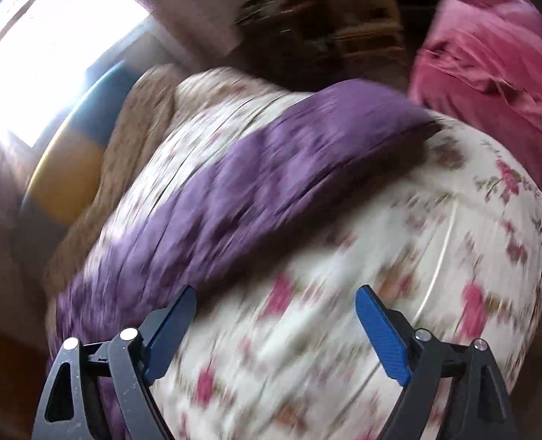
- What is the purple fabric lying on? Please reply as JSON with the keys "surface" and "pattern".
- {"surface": "white fabric cover", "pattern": "floral"}
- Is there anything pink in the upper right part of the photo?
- Yes, there is some pink fabric there.
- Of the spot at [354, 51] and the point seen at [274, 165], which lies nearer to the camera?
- The point seen at [274, 165]
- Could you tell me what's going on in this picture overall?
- A gripper with two dark fingers is held over what looks like a bed with a white floral cover. A long piece of purple fabric is stretched across the cover, and some pink fabric is visible at the upper right. The view is tilted, with a bright area at the upper left.
